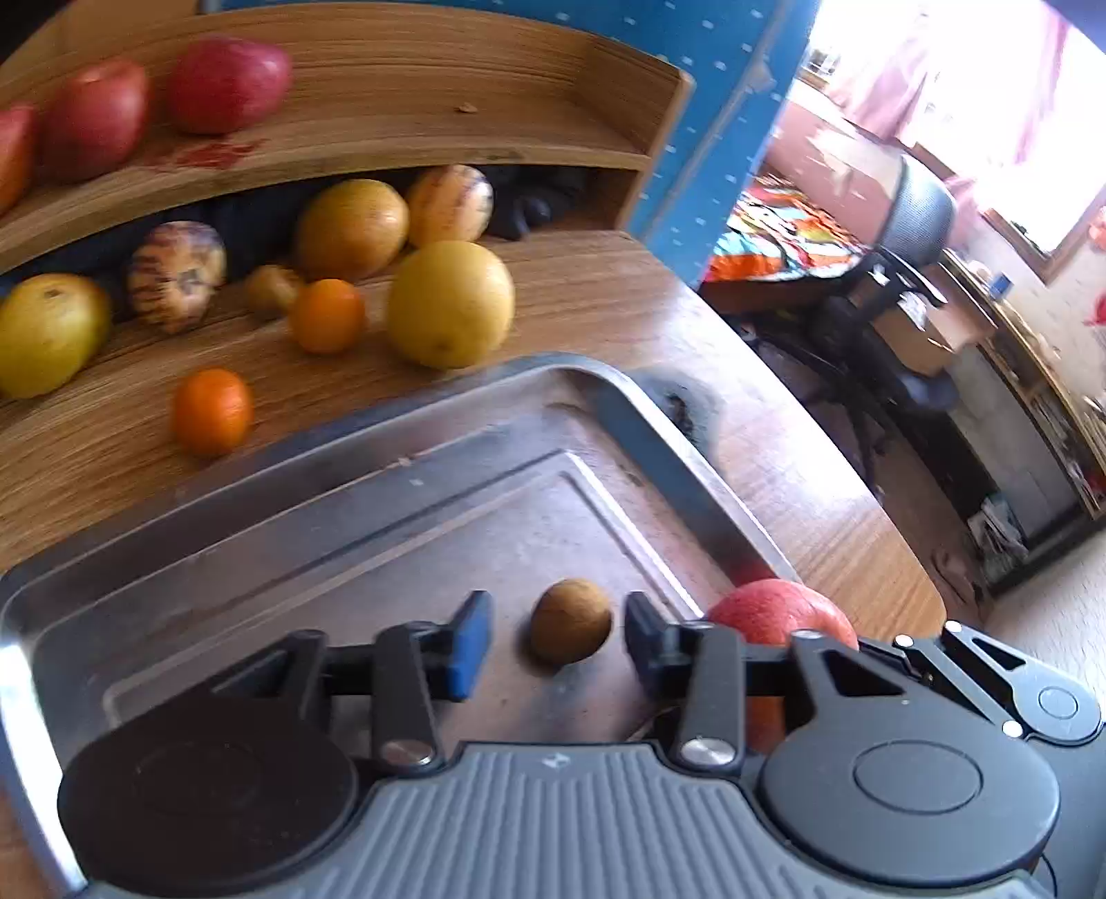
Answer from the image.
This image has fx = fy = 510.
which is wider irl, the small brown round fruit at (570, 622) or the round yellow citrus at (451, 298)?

the round yellow citrus

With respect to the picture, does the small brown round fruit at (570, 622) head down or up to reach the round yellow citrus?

up

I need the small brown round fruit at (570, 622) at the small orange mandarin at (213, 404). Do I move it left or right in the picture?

left

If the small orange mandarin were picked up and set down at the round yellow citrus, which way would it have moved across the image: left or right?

right

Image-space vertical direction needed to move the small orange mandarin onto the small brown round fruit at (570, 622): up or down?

down

